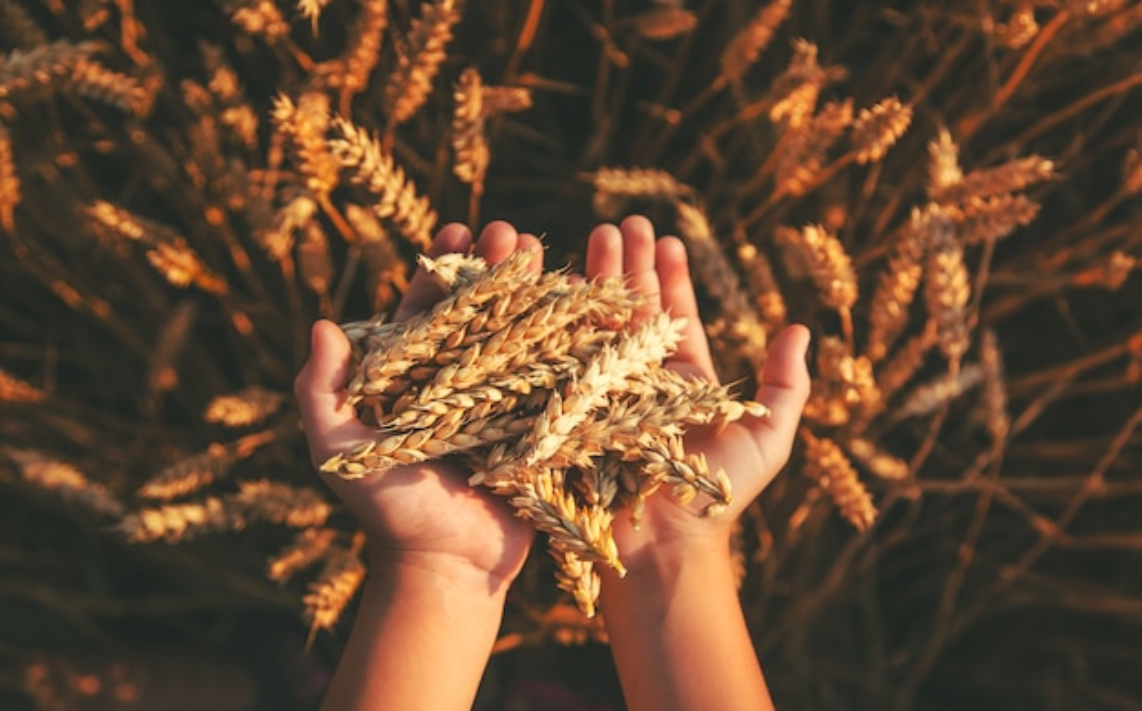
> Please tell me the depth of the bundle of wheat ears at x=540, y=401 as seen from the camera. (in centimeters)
Seen from the camera, the bundle of wheat ears at x=540, y=401 lies at a depth of 50.6 centimeters.
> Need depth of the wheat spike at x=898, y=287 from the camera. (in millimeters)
The depth of the wheat spike at x=898, y=287 is 542 millimeters.
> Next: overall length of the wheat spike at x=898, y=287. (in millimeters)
Physically, the wheat spike at x=898, y=287 is about 74 millimeters in length.
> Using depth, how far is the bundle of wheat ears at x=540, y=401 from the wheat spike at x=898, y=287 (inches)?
In the real scene, the bundle of wheat ears at x=540, y=401 and the wheat spike at x=898, y=287 are separated by 7.0 inches, point to point.
